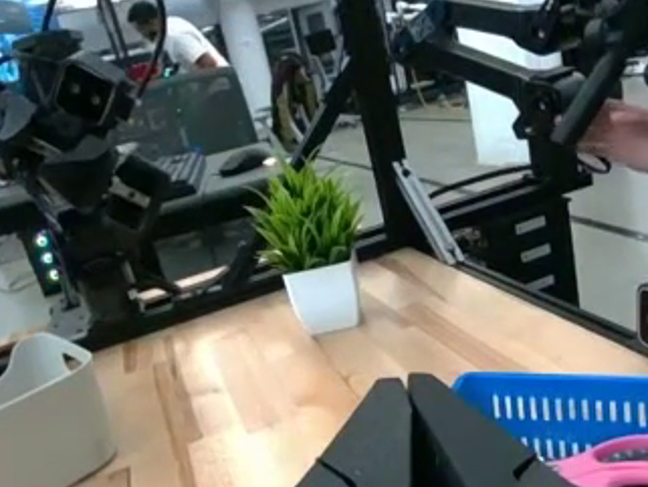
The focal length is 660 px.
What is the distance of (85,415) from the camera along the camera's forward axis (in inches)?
18.58

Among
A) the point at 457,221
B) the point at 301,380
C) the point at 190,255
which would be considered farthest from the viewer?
the point at 190,255

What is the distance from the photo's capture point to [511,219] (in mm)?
868

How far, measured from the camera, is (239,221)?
127.2 cm

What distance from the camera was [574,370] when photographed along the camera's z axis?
18.00 inches

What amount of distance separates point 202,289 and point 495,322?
1.180 feet

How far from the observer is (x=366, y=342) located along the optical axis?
1.932 feet

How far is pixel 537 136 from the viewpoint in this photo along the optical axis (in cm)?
87.3

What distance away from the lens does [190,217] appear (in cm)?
123.4

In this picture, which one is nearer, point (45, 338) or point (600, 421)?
point (600, 421)

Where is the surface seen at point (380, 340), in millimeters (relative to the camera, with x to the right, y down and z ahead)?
(51, 88, 587)

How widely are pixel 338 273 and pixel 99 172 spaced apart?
0.717 ft

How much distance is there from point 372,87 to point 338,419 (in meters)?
0.441

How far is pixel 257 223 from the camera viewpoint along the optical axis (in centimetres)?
62.1

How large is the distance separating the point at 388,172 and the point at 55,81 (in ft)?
1.300

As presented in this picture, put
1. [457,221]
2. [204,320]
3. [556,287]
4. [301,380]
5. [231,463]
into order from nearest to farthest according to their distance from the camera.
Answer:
1. [231,463]
2. [301,380]
3. [204,320]
4. [457,221]
5. [556,287]

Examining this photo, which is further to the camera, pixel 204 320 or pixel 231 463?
pixel 204 320

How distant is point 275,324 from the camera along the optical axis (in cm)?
68.6

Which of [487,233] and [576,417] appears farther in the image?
[487,233]

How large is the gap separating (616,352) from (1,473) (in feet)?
1.448

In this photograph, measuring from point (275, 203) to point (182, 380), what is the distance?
186 millimetres

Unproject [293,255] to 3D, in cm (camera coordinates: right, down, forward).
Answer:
(-2.7, 1.2, 60.1)

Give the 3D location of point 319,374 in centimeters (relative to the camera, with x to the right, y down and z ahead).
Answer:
(-0.3, 11.1, 54.7)
